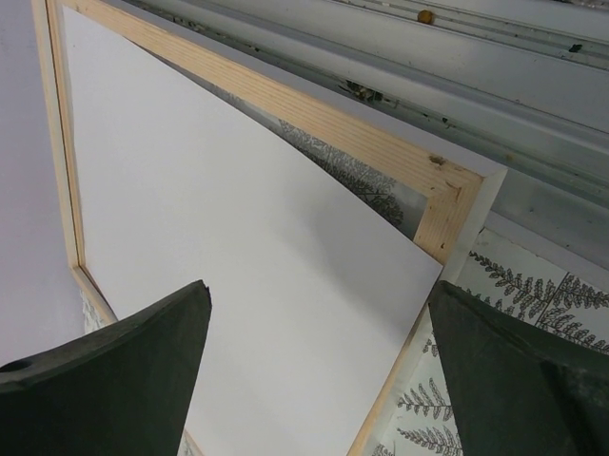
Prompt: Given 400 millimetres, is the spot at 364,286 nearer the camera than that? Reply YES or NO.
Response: YES

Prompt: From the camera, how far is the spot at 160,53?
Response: 247 millimetres

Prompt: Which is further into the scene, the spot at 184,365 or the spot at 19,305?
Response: the spot at 19,305

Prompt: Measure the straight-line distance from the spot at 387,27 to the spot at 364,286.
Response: 126 millimetres

